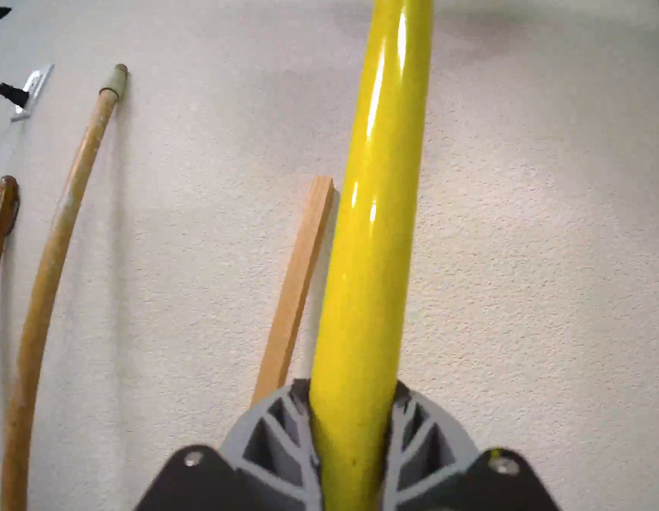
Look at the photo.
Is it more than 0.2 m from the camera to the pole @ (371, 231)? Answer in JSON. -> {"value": false}
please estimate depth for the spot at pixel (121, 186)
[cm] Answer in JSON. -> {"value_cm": 47.7}
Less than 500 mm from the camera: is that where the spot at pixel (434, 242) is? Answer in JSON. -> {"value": true}
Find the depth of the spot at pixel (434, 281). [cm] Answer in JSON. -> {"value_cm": 34.6}
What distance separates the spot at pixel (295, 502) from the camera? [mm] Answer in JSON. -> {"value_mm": 68}
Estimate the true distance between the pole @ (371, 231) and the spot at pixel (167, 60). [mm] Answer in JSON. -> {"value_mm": 558}
